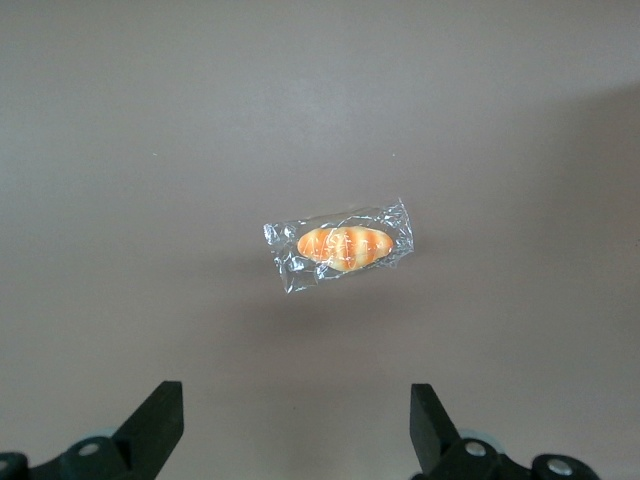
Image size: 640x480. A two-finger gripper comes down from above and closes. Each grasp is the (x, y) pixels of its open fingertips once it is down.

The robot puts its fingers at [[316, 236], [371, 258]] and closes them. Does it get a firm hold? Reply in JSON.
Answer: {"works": false, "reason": "too_narrow"}

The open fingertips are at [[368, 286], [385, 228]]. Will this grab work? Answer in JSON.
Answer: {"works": false, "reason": "off_balance"}

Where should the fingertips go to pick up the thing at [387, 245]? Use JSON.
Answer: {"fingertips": [[341, 275], [352, 218]]}

